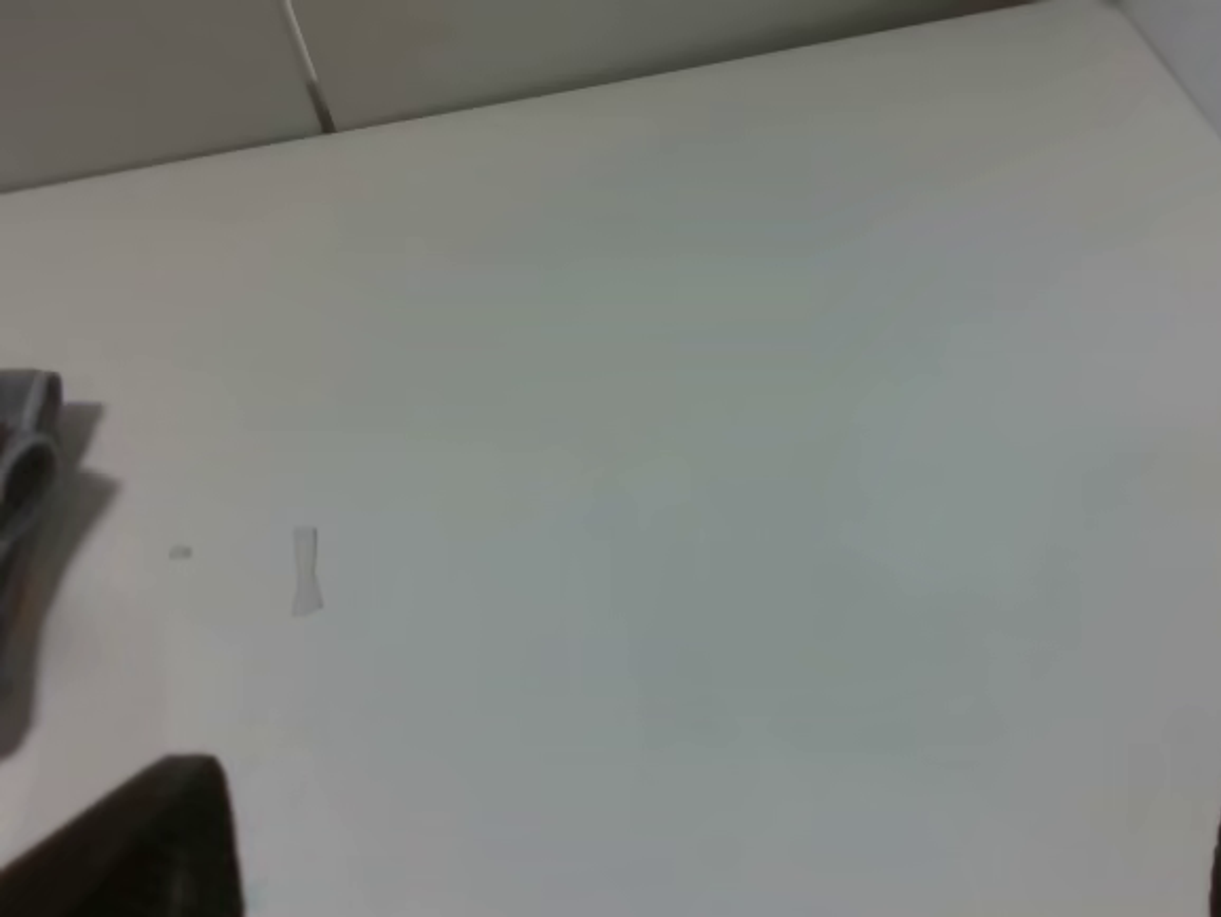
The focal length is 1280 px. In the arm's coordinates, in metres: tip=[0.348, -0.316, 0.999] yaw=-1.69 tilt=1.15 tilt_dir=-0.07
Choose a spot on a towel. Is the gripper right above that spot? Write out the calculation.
Towel: pixel (24, 455)
Spot straight below the gripper: below the picture
Offset right in the picture ~ -0.263 m
Offset up in the picture ~ 0.295 m
Picture right, in the arm's axes = (cos(yaw), sin(yaw)) = (cos(-1.69), sin(-1.69)) = (-0.119, -0.993)
Picture up, in the arm's axes = (-sin(yaw), cos(yaw)) = (0.993, -0.119)
Move = offset right * picture right + offset up * picture up = -0.263 * (-0.119, -0.993) + 0.295 * (0.993, -0.119) = (0.324, 0.226) m
Goal = tip + move = (0.348, -0.316) + (0.324, 0.226) = (0.672, -0.090) m
Distance to move = sqrt(0.324**2 + 0.226**2) = 0.395 m
Lined up (within 0.02 m)? 0.395 >= 0.02, so no
